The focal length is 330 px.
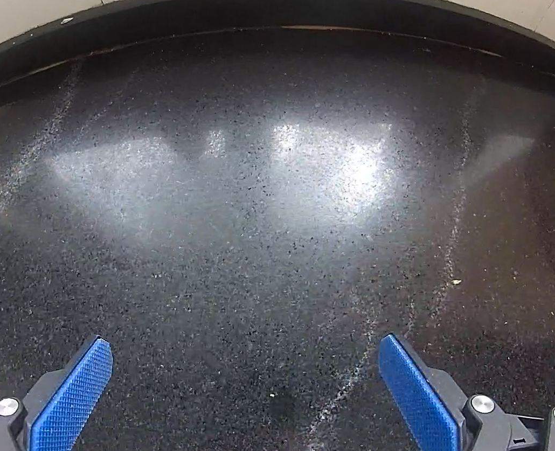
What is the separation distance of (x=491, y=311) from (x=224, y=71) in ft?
0.899

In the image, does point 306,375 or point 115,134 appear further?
point 115,134

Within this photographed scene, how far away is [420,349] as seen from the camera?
184 mm

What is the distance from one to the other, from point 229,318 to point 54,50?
27.4cm

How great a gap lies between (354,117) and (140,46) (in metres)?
0.190

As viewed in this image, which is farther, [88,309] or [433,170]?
[433,170]

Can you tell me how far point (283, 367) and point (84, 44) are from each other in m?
0.299

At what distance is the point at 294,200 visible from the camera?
0.215 metres

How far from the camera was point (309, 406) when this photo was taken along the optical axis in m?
0.171

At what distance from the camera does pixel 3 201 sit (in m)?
0.177

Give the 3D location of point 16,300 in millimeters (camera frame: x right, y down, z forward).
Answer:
(-160, 45, 154)

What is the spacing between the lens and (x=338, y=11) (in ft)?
0.831

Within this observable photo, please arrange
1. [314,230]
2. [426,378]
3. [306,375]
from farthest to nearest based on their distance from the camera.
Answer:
[314,230] → [306,375] → [426,378]

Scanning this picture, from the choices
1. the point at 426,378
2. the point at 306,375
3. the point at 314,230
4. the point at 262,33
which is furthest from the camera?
the point at 262,33

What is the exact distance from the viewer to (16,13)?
17.8cm

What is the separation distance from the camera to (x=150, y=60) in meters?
0.240

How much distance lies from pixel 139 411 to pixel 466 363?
21.1cm

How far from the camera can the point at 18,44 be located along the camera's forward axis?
19.3 centimetres

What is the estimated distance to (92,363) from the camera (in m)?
0.090

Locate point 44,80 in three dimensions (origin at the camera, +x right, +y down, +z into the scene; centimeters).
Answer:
(-20.1, -13.4, 21.9)

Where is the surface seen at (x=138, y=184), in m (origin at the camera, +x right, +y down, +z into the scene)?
(-0.094, -0.029, 0.210)

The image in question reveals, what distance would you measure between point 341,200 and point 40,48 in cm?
28.8

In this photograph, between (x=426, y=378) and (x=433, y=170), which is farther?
(x=433, y=170)
